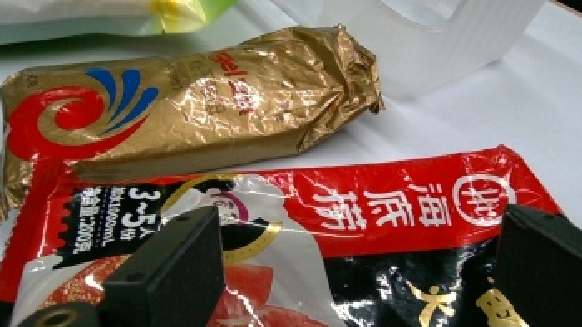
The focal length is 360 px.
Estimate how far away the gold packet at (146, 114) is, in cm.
16.3
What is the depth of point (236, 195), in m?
0.128
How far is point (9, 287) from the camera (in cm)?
10.0
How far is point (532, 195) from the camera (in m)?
0.154
